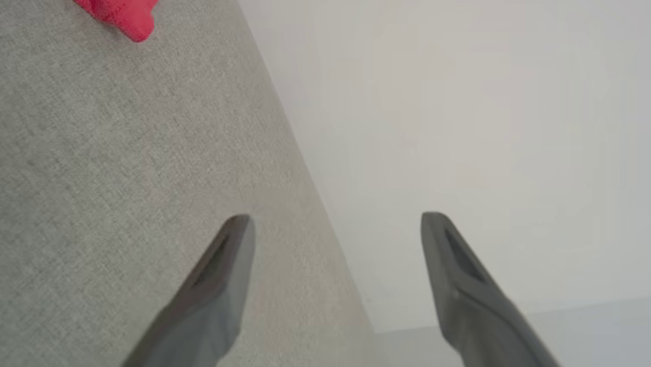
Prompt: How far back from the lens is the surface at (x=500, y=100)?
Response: ~56.6 centimeters

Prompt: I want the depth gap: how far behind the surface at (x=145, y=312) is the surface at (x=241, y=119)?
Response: ~12.2 centimeters

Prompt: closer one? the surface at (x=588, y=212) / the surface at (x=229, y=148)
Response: the surface at (x=229, y=148)

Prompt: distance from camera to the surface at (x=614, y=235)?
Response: ~64.6 centimeters

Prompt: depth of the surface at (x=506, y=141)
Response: ~60.0 centimeters

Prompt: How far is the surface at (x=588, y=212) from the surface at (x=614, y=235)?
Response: ~6.2 centimeters

